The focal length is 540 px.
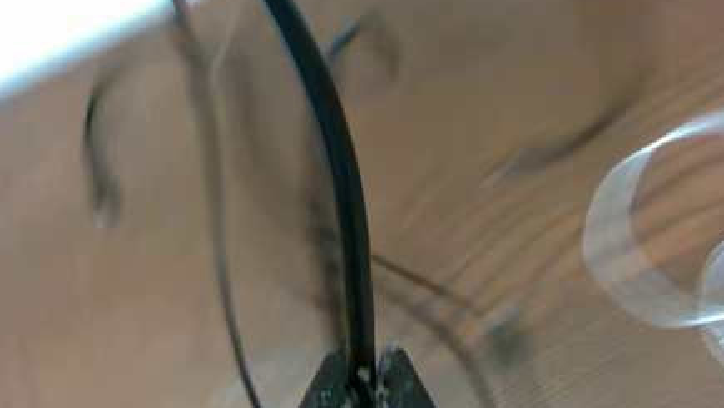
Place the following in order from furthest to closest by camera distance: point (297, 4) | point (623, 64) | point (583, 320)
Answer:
point (297, 4) → point (623, 64) → point (583, 320)

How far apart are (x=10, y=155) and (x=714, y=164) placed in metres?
0.531

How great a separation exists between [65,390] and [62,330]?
0.044m

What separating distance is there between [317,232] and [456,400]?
0.152 meters

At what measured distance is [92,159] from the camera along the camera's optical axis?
1.381ft

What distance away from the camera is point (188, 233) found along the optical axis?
0.403 m

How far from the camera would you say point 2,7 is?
1.203ft

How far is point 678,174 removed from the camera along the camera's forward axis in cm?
37.8

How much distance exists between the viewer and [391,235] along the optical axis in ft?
1.278

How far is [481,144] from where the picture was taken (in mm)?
394

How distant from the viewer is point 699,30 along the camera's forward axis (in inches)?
15.50

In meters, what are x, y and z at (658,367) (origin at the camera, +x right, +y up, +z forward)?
(0.197, -0.108, 0.359)

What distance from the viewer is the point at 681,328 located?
14.25 inches

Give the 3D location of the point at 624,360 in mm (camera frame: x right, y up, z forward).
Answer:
(176, -105, 362)

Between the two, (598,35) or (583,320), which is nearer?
(583,320)

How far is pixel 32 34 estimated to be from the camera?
401 mm

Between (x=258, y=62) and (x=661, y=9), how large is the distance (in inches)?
11.98

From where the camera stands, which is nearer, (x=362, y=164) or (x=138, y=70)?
(x=362, y=164)

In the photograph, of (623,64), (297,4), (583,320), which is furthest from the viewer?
(297,4)

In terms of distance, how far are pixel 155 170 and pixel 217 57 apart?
0.332 ft

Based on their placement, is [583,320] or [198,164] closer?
[583,320]

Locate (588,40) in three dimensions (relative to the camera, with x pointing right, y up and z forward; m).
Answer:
(0.167, 0.121, 0.400)

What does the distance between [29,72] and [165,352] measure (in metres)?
0.257
